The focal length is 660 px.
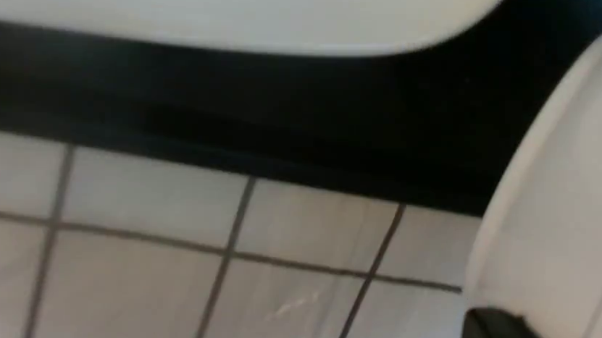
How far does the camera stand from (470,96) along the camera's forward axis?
19.9cm

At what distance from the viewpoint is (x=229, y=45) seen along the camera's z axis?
0.528 ft

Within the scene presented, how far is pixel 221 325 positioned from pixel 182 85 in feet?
0.260

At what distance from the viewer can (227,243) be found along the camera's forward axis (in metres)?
0.194

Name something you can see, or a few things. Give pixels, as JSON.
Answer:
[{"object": "white dish", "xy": [592, 204]}]

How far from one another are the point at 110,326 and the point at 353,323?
0.262 feet

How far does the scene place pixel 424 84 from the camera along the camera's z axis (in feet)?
0.630

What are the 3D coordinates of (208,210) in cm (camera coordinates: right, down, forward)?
(-2.7, 1.2, 18.8)

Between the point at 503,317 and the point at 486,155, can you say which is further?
the point at 486,155

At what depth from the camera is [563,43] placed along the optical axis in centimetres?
20.3

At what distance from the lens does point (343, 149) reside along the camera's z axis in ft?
0.621

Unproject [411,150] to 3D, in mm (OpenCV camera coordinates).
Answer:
(33, -5, 198)

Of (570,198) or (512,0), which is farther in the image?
(512,0)

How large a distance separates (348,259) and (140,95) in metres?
0.086

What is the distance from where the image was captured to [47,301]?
18.1 centimetres

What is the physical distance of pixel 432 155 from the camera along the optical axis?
20.1 centimetres

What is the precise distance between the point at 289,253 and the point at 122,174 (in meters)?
0.058

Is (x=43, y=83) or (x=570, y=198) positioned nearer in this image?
(x=570, y=198)
